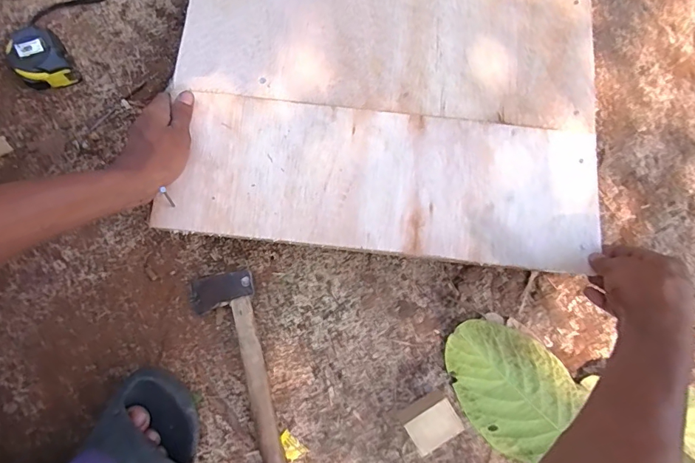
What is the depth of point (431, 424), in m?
0.44
